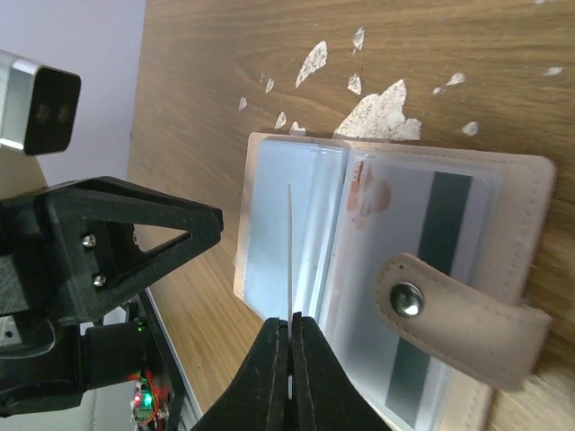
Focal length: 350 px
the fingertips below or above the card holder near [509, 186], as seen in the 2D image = below
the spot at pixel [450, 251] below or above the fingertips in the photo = above
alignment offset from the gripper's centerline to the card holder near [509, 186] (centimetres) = right: 6.2, up: 3.6
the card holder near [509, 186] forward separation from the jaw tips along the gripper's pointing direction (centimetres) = 2.1
